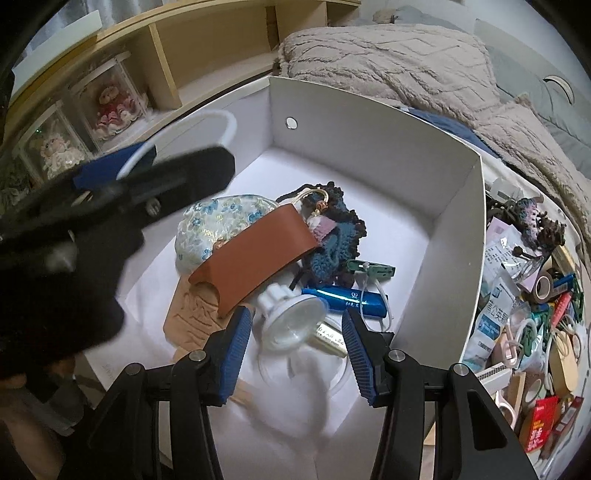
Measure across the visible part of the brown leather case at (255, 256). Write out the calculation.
Actual size ~ 9.2 cm
Endpoints: (214, 288), (304, 220)
Size in pixels = sqrt((304 - 214)**2 + (288 - 220)**2) = 113 px
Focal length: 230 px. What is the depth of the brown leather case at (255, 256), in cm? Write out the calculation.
Distance from the camera = focal length * actual size / size in pixels = 230 * 9.2 / 113 = 18.7 cm
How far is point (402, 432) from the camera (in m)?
0.042
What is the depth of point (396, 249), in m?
0.235
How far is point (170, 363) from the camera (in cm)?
17.4
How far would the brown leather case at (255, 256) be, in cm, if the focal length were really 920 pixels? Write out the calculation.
Distance from the camera = focal length * actual size / size in pixels = 920 * 9.2 / 113 = 74.9 cm
